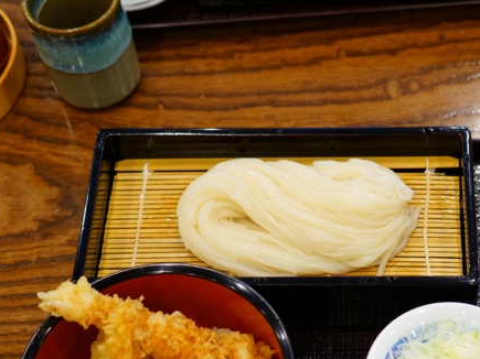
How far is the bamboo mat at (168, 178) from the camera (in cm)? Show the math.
Opposite edges: (94, 215), (460, 215)
Actual size ~ 24.3 cm
Apparent size = 460 - 94 = 366 px
Focal length ~ 1000 px
Depth = focal length * actual size / apparent size = 1000 * 24.3 / 366 = 66.4 cm
